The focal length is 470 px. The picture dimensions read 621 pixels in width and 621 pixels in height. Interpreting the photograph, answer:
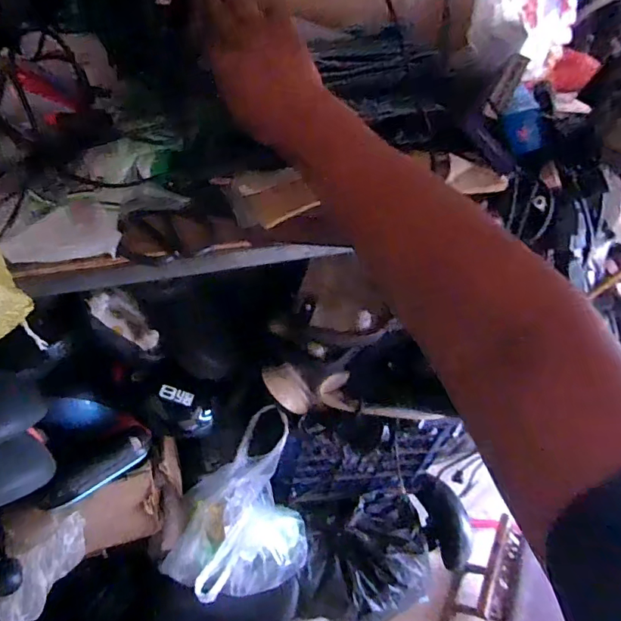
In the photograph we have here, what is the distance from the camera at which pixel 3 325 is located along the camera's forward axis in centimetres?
31.5

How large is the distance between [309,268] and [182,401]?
0.27m

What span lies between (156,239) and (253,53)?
0.649ft

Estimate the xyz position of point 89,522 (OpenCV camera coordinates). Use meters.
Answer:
(-0.361, 0.345, 0.703)

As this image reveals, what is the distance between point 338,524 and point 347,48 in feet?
2.55

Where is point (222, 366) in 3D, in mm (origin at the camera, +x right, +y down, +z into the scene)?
(-147, 90, 733)

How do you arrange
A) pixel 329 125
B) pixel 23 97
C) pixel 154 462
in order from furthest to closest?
pixel 154 462, pixel 23 97, pixel 329 125

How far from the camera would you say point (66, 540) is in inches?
24.03

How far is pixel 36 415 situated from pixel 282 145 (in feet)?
1.45

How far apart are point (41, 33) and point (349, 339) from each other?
0.53m

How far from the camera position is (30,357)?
0.56 m

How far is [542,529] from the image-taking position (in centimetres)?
23.6

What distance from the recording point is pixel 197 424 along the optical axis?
699 mm

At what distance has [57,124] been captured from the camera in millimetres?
483

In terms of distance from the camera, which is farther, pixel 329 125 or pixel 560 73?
pixel 560 73

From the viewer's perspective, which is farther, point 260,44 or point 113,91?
point 113,91

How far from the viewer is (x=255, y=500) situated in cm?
74.4

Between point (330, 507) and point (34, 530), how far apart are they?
51.9 cm

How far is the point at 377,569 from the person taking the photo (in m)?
0.88

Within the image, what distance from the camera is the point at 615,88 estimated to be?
0.47 meters

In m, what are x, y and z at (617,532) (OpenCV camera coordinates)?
(0.132, 0.099, 0.228)

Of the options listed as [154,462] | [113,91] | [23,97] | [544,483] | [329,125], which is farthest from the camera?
[154,462]

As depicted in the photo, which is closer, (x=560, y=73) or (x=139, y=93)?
(x=139, y=93)
